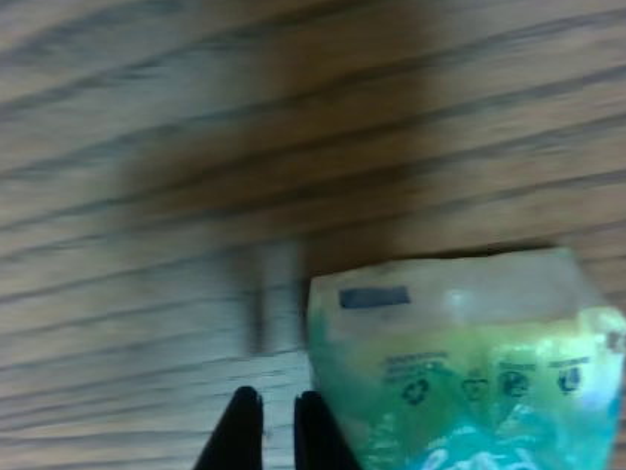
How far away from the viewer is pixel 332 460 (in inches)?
2.60

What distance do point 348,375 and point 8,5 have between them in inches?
3.37

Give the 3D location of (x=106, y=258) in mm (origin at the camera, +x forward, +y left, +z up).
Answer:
(97, 42, -5)

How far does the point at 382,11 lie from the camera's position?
0.263ft

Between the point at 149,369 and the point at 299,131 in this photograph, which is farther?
the point at 149,369

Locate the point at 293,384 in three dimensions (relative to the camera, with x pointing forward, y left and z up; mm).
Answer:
(111, 5, -35)

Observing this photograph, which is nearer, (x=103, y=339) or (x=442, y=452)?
(x=442, y=452)

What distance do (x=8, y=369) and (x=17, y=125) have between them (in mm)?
58

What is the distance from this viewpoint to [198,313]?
0.336 ft

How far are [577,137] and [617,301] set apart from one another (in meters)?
0.039

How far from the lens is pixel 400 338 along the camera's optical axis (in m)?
0.085

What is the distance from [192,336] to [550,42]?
0.089m

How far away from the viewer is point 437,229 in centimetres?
9.6

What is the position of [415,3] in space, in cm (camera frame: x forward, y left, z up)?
(8.0, -1.7, 3.8)

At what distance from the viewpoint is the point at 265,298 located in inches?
4.00

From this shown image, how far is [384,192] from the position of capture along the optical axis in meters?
0.093

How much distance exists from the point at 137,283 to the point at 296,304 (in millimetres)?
34

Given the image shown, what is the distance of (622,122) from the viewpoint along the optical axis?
8.9cm

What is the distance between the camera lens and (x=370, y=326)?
0.288 feet

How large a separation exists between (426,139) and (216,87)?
0.039 m

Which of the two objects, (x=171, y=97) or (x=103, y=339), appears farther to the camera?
(x=103, y=339)
